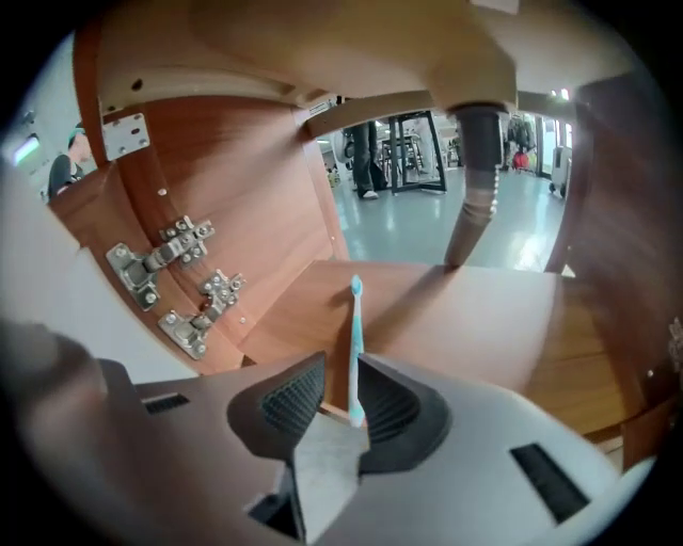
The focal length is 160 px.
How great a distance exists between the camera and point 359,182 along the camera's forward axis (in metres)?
1.363

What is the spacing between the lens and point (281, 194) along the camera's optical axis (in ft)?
0.802

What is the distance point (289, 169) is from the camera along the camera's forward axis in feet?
0.823

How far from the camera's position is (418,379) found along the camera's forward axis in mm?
68

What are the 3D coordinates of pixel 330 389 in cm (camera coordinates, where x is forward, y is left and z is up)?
(13.5, 1.2, -11.0)

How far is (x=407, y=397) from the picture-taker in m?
0.061

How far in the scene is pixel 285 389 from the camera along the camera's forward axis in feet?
0.200

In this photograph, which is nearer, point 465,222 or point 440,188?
point 465,222

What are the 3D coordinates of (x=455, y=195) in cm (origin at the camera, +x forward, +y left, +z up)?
(107.4, -90.9, 65.1)

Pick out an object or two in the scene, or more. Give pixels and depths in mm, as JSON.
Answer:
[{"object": "wooden shelf", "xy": [490, 310], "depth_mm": 146}, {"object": "grey drain pipe", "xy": [476, 180], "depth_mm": 104}]

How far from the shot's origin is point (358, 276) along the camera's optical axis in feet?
0.791

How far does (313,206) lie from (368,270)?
183mm

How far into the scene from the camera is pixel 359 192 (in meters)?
1.441

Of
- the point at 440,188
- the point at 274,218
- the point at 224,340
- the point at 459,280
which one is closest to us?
the point at 224,340

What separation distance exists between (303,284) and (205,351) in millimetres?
175

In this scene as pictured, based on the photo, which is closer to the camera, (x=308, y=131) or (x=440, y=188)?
(x=308, y=131)

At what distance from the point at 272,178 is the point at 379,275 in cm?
23.2

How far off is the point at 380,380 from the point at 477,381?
0.353 ft
